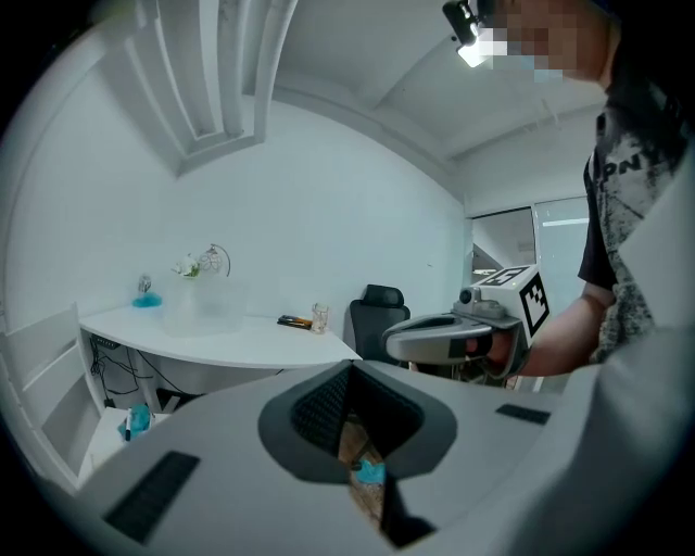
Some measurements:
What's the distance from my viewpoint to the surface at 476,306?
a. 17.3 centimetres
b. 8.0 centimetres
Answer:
a.
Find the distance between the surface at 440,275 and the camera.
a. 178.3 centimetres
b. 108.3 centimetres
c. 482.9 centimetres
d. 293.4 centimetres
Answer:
a.
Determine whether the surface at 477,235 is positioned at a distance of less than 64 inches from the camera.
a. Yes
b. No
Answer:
b.
